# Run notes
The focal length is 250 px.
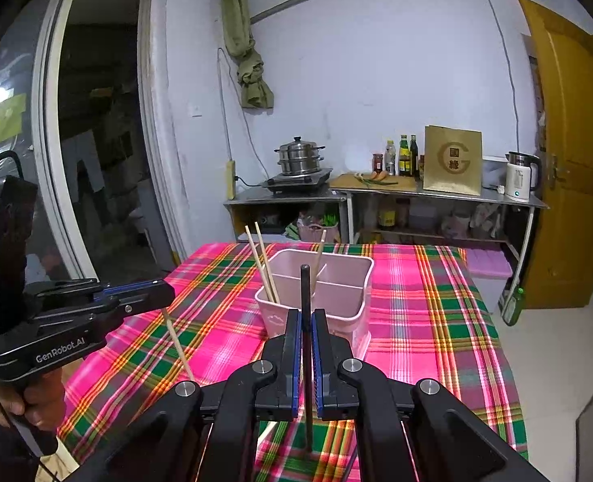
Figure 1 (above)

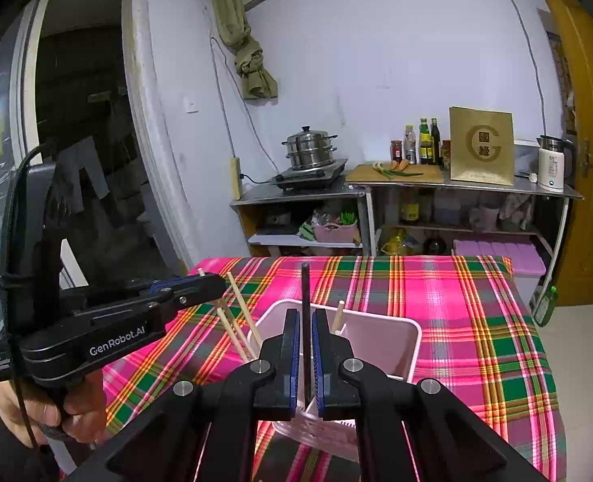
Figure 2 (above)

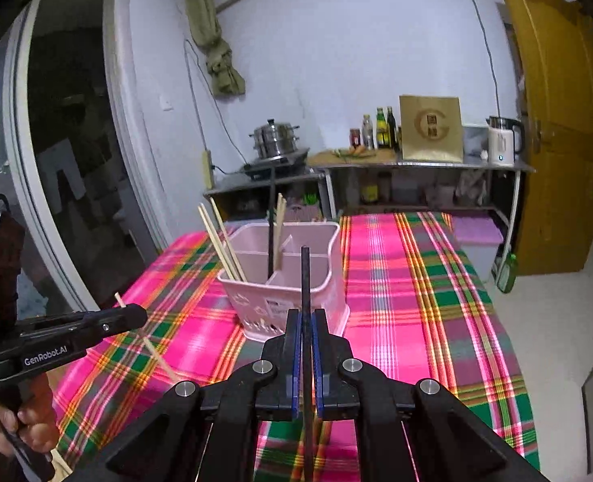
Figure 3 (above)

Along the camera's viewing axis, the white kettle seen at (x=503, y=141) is 0.77 metres out.
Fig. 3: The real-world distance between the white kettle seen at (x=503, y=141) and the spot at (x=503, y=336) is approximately 1.05 metres.
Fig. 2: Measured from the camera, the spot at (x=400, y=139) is 1.25 metres away.
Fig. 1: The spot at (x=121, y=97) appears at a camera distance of 1.95 metres.
